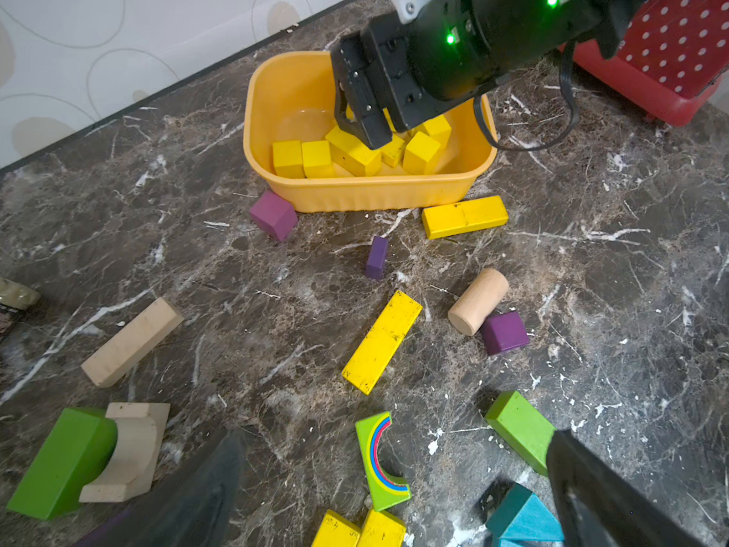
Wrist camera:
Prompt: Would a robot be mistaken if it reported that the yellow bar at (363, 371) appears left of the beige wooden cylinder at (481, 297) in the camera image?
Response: No

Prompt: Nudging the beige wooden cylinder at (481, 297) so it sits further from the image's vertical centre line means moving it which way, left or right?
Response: Right

